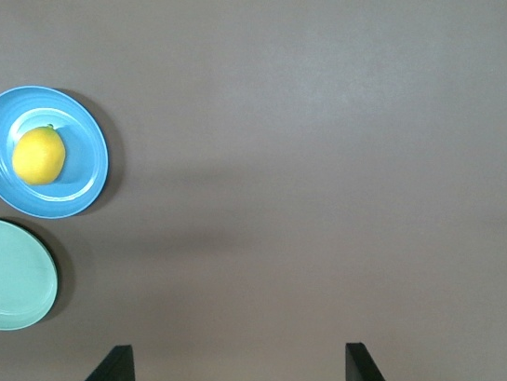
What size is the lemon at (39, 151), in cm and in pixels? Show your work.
True size: about 8.1 cm
Edges: (39, 127), (39, 184)
Size in pixels = 184 - 127 = 57 px
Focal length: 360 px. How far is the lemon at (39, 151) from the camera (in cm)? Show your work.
Depth = focal length * true size / size in pixels = 360 * 8.1 / 57 = 51.2 cm
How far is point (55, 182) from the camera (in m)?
0.562
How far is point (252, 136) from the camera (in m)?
0.554
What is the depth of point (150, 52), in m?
0.528
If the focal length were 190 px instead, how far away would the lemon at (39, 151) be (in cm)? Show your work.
Depth = focal length * true size / size in pixels = 190 * 8.1 / 57 = 27.0 cm
